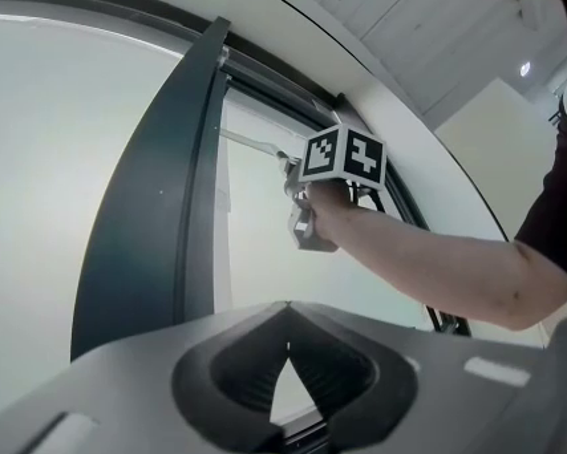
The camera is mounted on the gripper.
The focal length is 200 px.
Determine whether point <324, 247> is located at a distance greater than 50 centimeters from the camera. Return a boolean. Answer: false
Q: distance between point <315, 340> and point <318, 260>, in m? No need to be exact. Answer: 0.33
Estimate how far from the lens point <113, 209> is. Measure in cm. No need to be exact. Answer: 14
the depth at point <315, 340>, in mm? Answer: 85
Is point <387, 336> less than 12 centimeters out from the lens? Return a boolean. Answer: true
